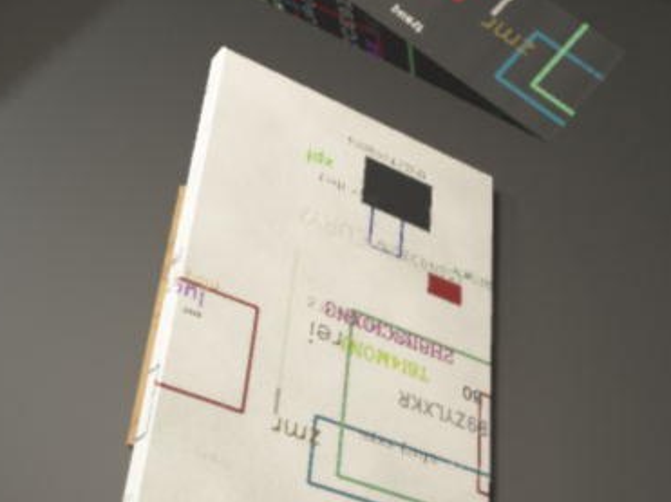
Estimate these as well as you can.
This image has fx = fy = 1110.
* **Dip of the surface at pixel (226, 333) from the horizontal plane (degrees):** 39
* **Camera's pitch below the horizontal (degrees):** 55
